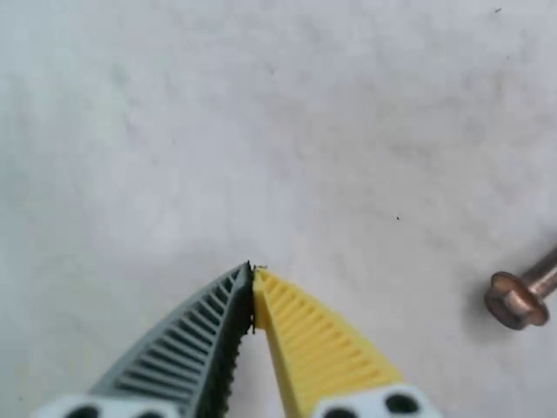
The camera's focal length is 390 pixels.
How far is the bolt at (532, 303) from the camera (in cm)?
12.3
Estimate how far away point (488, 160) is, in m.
0.149
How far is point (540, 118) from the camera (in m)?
0.151
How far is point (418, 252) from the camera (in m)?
0.144
